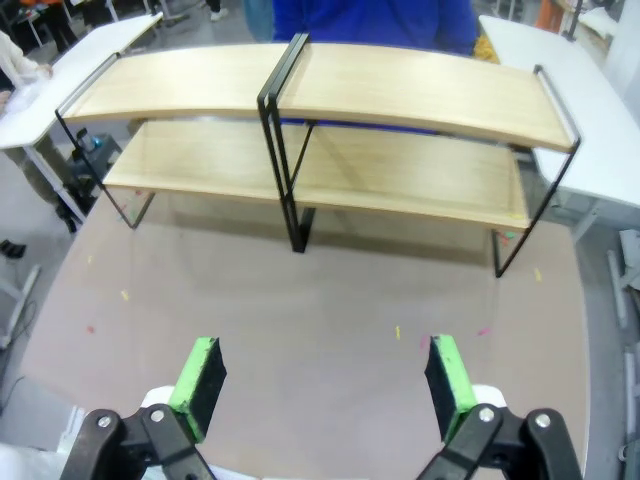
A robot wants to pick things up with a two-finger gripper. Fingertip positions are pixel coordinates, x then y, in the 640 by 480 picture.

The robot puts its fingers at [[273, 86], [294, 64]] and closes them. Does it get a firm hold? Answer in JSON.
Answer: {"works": false, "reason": "too_narrow"}

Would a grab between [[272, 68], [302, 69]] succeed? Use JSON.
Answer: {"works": true}

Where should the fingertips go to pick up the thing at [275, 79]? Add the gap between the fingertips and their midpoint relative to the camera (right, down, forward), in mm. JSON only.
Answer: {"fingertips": [[267, 64], [306, 80]], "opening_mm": 83, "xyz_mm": [-48, -249, 470]}

